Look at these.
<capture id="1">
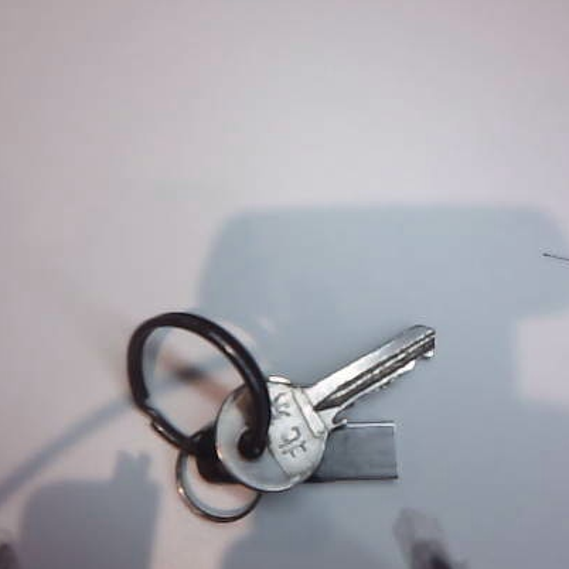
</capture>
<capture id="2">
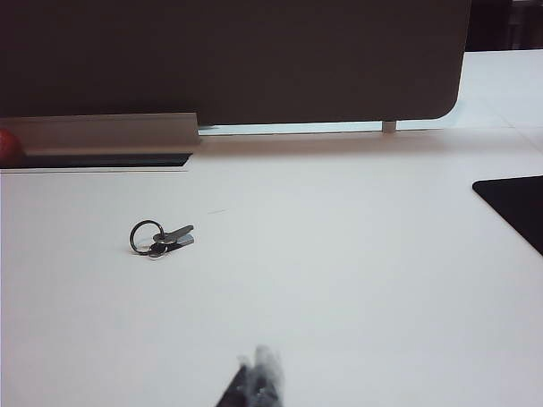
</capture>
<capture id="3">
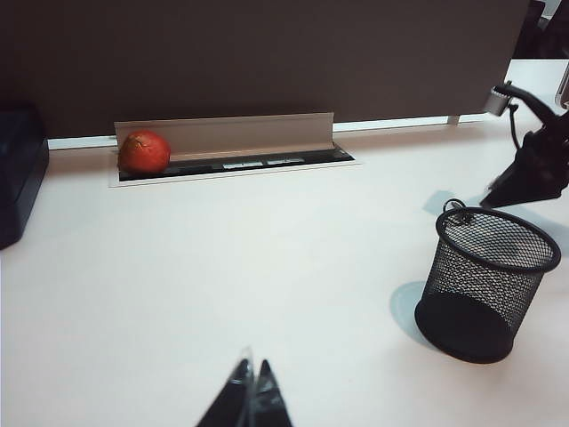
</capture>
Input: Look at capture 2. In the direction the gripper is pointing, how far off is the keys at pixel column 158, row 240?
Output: roughly 27.8 cm
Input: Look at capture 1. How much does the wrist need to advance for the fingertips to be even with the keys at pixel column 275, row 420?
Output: roughly 4.1 cm
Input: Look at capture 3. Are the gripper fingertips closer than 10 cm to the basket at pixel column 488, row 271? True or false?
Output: false
